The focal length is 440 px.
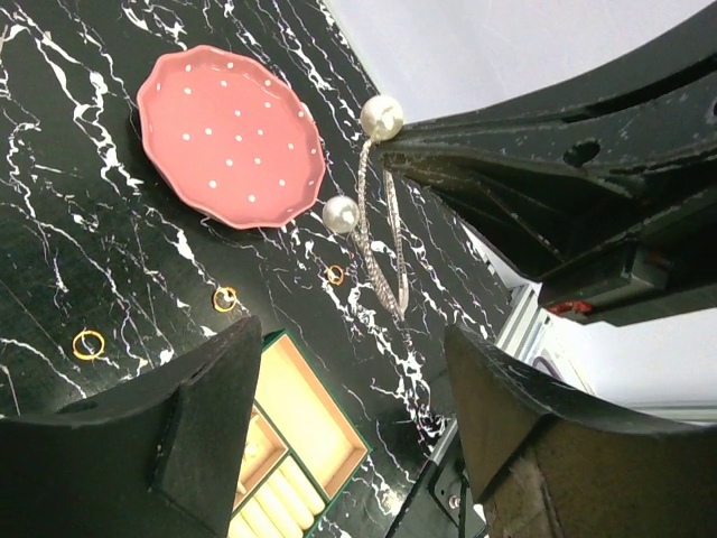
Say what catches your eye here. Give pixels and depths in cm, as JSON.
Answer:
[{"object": "pink white-dotted plate", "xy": [230, 135], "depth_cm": 44.6}]

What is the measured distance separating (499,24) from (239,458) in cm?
61.4

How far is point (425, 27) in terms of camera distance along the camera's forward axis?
0.610m

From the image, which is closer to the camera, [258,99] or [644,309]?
[644,309]

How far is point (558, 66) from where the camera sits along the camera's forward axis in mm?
549

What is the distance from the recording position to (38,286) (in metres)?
0.320

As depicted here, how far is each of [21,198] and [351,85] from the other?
16.52 inches

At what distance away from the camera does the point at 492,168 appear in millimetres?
143

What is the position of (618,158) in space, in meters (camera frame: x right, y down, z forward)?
(0.062, -0.028, 0.104)

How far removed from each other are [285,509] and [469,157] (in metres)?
0.351

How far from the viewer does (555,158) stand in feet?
0.390

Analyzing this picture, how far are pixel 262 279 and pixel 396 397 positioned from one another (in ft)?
0.688

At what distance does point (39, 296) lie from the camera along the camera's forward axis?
0.319m

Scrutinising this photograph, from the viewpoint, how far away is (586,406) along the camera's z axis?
0.252 ft

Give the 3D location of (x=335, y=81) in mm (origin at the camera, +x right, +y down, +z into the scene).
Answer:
(-33, -258, 584)

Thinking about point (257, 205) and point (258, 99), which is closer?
point (257, 205)

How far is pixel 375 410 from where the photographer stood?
1.604 feet

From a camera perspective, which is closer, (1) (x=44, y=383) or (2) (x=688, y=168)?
(2) (x=688, y=168)
